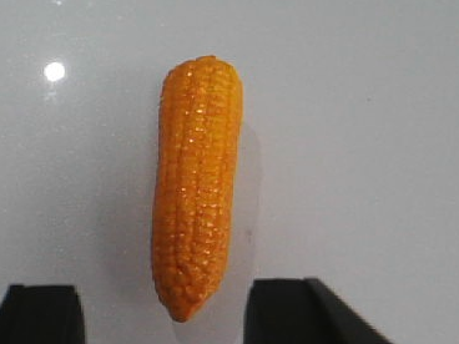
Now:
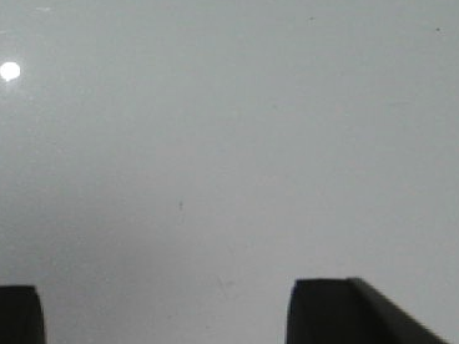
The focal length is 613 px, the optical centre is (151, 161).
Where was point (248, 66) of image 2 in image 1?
[328, 48]
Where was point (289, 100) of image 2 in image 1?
[385, 88]
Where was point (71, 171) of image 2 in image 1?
[107, 191]
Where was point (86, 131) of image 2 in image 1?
[124, 140]
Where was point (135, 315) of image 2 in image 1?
out of view
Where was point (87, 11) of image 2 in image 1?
out of view
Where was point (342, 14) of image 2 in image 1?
out of view
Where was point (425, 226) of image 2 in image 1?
out of view
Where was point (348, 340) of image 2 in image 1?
on the gripper
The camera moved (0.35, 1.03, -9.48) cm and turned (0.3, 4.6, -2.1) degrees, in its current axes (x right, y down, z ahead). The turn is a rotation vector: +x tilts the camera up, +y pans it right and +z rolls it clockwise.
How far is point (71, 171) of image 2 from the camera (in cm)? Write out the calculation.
In image 1: (107, 191)
Lens distortion: small
Without the rotation = (107, 191) rotated by (-0.3, -4.6, 2.1) degrees = (56, 192)
Disparity in y = 192 - 171 = 21 px
Pixels from centre = 192 - 161 = 31 px
Depth = (focal length · move down - pixels from centre · move ahead) / disparity = (613 · 1.03 - 31 · (-9.48)) / 21 = (631.39 - (-293.88)) / 21 = 925.27 / 21 = 44.1 cm
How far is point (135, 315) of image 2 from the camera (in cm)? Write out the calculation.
In image 1: out of view, so can't triangulate
Depth by eye ≈ 39.8 cm
